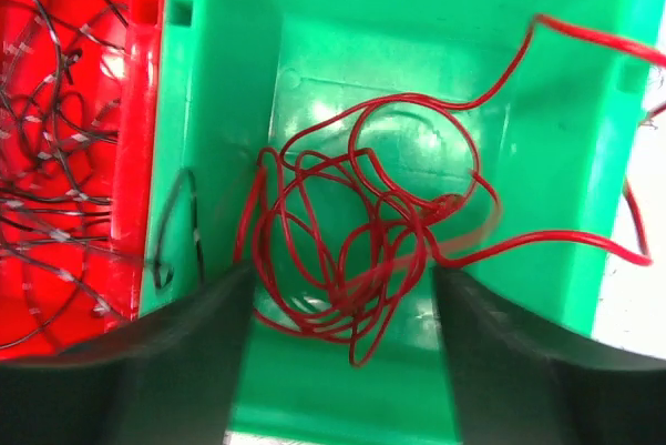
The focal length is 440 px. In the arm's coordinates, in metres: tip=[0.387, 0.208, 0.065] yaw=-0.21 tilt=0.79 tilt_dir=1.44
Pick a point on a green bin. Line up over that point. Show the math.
Green bin: pixel (285, 34)
Where the gripper would land: (352, 252)
Offset right in the image: about -0.027 m
Offset up in the image: about 0.090 m
Image right, in the arm's axes = (cos(yaw), sin(yaw)) = (cos(-0.21), sin(-0.21)) = (0.978, -0.208)
Image up, in the arm's axes = (-sin(yaw), cos(yaw)) = (0.208, 0.978)
Move = offset right * image right + offset up * image up = -0.027 * (0.978, -0.208) + 0.090 * (0.208, 0.978) = (-0.008, 0.094) m
New position = tip + move = (0.387, 0.208) + (-0.008, 0.094) = (0.379, 0.302) m
Length of the move = sqrt((-0.008)^2 + 0.094^2) = 0.094 m
Already lined up (within 0.02 m)? 0.094 >= 0.02, so no
